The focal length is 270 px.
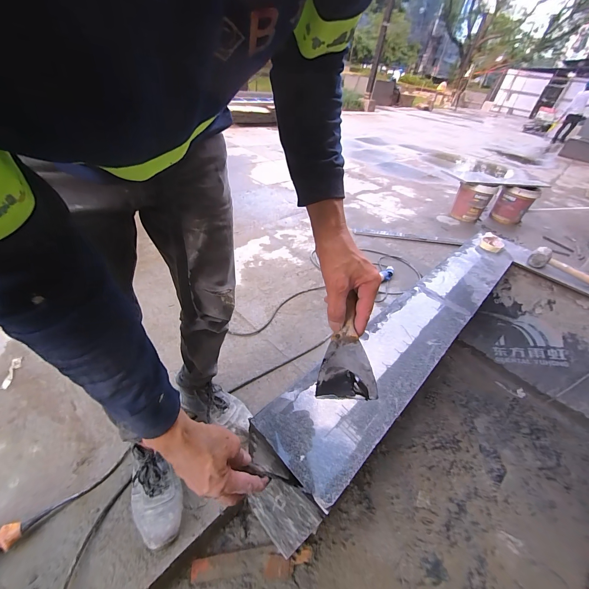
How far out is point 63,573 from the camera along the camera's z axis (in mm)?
595

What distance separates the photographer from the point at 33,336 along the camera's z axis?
228 millimetres

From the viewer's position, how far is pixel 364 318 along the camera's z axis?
0.364 metres

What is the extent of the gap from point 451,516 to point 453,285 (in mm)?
765

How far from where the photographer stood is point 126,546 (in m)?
0.636

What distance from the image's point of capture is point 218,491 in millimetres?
334

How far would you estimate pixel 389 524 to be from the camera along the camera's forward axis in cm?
85.3

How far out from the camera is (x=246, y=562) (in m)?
0.742

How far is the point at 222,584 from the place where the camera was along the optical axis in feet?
2.331

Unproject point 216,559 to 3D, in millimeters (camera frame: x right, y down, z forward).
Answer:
(-212, 724, 742)

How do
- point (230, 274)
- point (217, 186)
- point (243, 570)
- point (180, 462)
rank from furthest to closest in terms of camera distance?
point (243, 570) > point (230, 274) > point (217, 186) > point (180, 462)

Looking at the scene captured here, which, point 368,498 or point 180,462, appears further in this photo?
point 368,498

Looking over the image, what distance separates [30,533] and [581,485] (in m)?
1.766

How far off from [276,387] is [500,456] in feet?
3.074

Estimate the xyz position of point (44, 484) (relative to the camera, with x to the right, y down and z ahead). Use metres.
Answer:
(-0.654, 0.498, 0.710)

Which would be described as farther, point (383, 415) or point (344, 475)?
point (383, 415)

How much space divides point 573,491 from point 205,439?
1.451 metres

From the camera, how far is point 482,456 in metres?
1.061

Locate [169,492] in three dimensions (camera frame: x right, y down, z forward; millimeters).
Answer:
(-308, 491, 671)

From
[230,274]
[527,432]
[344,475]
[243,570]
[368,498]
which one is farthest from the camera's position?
[527,432]

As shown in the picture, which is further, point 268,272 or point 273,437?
point 268,272

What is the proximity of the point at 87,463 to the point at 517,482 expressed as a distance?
1.446 meters

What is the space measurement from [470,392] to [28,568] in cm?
159.5
